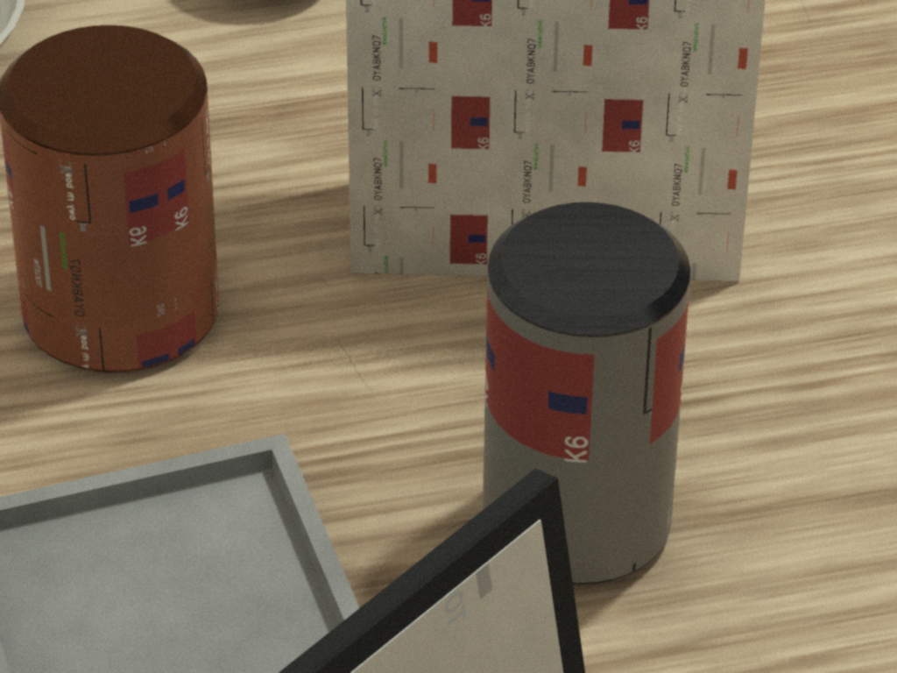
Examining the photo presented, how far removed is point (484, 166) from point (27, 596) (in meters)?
0.238

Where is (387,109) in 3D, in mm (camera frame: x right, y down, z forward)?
(-22, -83, 1136)

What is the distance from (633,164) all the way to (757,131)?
12.3 cm

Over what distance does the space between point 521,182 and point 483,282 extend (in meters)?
0.049

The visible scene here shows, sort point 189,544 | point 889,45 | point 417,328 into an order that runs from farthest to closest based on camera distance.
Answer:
1. point 889,45
2. point 417,328
3. point 189,544

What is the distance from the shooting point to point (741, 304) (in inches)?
46.37

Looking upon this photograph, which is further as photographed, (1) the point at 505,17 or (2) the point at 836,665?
(1) the point at 505,17

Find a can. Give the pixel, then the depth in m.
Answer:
(589, 376), 0.998 m

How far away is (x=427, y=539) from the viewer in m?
1.083

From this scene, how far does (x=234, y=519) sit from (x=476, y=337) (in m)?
0.131

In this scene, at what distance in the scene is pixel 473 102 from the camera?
113.3 centimetres

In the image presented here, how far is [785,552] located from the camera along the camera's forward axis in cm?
108.0

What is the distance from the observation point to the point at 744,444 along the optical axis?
1120mm

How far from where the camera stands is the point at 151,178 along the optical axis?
1087 millimetres

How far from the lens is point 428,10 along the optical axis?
3.630ft

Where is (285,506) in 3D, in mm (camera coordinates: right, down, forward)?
(-57, 60, 1091)

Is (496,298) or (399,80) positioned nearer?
(496,298)

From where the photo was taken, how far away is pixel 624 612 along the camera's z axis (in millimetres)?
1058
